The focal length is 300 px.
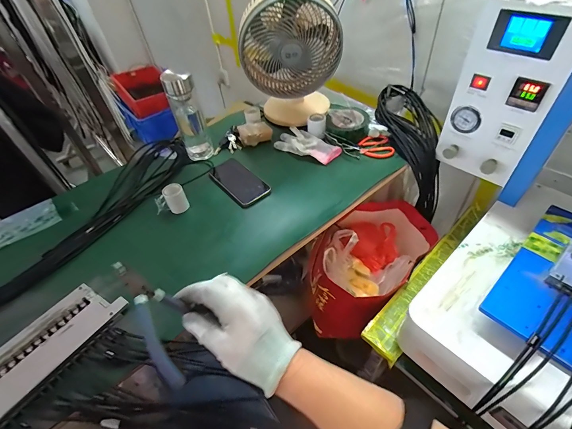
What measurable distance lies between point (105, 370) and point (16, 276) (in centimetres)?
28.9

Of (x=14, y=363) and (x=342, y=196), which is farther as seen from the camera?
(x=342, y=196)

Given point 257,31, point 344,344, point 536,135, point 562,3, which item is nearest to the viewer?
point 562,3

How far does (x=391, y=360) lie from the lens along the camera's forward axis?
23.15 inches

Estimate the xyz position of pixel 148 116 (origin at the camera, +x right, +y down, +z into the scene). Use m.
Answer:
(-1.004, -0.711, 2.192)

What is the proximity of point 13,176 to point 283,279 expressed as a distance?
1016mm

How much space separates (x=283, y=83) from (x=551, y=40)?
51.8 cm

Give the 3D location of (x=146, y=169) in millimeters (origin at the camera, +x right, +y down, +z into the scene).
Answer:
(-344, -111, 743)

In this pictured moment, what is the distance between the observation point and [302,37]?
0.665 meters

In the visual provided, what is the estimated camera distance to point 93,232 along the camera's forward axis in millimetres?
618

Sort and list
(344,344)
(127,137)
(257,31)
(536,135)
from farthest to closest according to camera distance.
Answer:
1. (127,137)
2. (344,344)
3. (257,31)
4. (536,135)

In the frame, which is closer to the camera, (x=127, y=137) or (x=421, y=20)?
(x=421, y=20)

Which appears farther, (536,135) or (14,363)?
(536,135)

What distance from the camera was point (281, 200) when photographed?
0.629 metres

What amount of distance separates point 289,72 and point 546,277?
2.158 feet

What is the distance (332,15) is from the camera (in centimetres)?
62.3

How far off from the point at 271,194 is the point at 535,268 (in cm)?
47.7

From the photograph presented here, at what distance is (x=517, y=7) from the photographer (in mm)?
463

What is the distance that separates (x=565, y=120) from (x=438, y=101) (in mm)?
436

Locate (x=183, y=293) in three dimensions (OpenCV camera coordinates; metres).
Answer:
(-0.108, 0.083, 0.317)

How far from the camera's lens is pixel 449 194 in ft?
3.524

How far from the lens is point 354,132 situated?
28.99 inches

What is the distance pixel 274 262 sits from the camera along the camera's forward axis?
21.00 inches
